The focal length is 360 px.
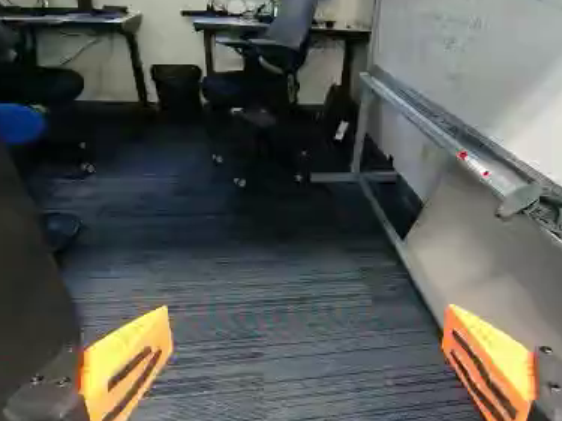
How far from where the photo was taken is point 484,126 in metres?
0.959

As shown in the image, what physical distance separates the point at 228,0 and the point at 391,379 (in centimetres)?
286.8

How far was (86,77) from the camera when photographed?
3.084 m

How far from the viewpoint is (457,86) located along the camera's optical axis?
108.5cm

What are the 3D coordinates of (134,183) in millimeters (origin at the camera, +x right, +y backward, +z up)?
(-855, -2153, 152)

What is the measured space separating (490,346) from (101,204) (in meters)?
2.087

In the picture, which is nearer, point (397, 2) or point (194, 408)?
point (194, 408)

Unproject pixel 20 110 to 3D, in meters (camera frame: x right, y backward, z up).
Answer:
(-0.953, -1.385, 0.364)

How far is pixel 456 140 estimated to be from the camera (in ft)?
3.502

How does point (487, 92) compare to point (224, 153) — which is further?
point (224, 153)

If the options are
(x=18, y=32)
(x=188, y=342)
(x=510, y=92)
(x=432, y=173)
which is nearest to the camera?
(x=510, y=92)

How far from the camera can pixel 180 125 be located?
2957 mm

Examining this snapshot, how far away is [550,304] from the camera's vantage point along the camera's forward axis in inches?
34.37

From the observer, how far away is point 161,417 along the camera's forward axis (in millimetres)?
1008

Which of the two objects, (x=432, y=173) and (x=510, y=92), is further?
(x=432, y=173)

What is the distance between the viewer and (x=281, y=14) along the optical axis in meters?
2.056

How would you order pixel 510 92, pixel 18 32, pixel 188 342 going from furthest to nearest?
1. pixel 18 32
2. pixel 188 342
3. pixel 510 92

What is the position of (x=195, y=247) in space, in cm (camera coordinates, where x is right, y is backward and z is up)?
(-39.1, -165.7, -17.5)

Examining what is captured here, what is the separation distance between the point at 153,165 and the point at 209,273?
1113 mm

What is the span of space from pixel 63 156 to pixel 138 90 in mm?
928

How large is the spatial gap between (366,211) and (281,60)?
94.7 centimetres

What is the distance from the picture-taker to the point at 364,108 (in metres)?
1.924

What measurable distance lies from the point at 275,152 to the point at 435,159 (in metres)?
1.112
